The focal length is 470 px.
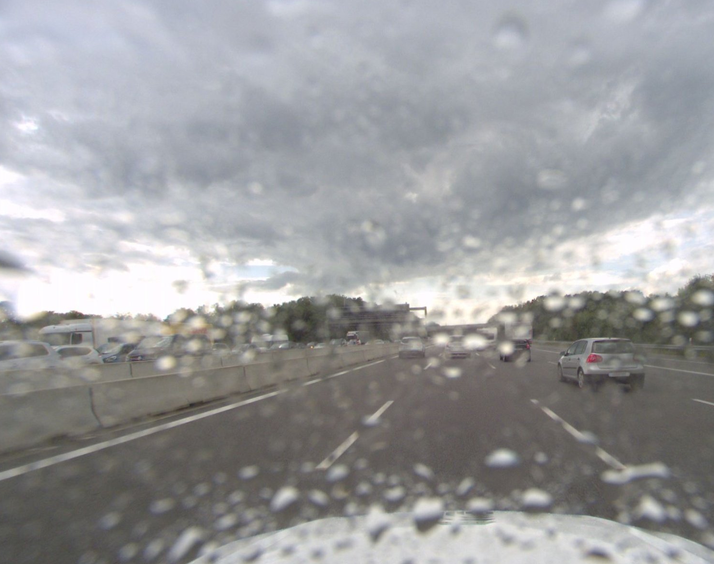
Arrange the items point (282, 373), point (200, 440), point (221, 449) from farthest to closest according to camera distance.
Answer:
point (282, 373) → point (200, 440) → point (221, 449)

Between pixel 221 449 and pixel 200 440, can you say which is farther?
pixel 200 440

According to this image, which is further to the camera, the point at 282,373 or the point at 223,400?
the point at 282,373

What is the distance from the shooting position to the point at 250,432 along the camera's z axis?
26.7ft

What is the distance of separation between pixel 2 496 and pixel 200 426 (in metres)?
3.56

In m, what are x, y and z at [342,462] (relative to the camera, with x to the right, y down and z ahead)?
(-0.17, 2.34, 6.07)

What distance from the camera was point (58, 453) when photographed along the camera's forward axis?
22.8ft

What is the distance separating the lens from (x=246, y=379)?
15.2 metres

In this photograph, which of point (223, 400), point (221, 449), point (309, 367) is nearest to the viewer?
point (221, 449)

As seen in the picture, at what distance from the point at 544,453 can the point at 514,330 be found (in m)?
48.4

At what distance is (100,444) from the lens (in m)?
7.69

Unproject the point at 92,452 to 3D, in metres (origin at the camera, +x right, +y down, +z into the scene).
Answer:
(-3.61, 2.39, 7.19)

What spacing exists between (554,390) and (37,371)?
13.7 m

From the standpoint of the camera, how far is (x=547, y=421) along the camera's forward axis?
7.61 m

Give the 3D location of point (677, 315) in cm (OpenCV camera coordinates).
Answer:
(3525, 336, 4552)

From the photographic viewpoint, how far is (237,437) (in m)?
7.72

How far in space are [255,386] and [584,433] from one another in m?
11.0

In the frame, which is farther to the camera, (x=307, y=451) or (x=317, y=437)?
(x=317, y=437)

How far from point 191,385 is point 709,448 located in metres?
11.1

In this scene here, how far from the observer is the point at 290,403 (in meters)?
11.8

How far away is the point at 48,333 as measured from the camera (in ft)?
122

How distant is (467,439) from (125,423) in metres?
6.80

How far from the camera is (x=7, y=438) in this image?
7.57 meters
